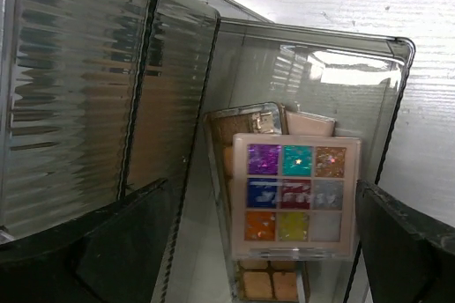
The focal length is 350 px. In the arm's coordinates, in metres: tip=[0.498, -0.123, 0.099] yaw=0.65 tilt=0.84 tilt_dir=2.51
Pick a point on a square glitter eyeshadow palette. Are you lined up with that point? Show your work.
Square glitter eyeshadow palette: at (294, 181)
Spot straight below the gripper: (285, 175)
Offset right in the picture: about 0.004 m
Offset up in the picture: about -0.003 m
Picture right, in the arm's axes = (cos(yaw), sin(yaw)) = (cos(0.65), sin(0.65)) = (0.796, 0.605)
Picture up, in the arm's axes = (-sin(yaw), cos(yaw)) = (-0.605, 0.796)
Move = offset right * picture right + offset up * picture up = 0.004 * (0.796, 0.605) + (-0.003) * (-0.605, 0.796) = (0.005, 0.000) m
New position = tip + move = (0.498, -0.123) + (0.005, 0.000) = (0.503, -0.123) m
Length of the move = sqrt(0.005^2 + 0.000^2) = 0.005 m
Lined up (within 0.02 m)? 0.005 < 0.02, so yes
